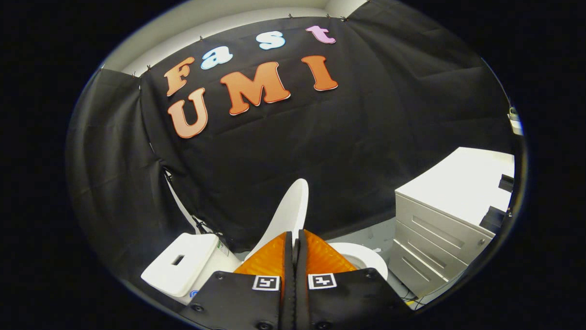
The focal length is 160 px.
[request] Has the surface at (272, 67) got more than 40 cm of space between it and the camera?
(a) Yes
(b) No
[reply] a
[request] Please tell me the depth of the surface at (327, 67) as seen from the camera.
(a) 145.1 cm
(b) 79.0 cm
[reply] b
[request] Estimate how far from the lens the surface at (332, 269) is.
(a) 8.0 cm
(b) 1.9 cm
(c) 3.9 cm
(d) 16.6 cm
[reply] a
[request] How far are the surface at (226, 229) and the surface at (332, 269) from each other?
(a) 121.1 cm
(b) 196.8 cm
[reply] a
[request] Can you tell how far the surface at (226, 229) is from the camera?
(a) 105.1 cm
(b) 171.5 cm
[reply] a
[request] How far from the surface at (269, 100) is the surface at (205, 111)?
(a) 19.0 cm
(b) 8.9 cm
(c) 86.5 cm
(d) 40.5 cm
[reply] d
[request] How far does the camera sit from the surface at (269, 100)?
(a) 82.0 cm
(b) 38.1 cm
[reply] a
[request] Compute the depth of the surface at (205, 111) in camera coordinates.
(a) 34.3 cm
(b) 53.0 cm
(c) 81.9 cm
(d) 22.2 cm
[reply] c
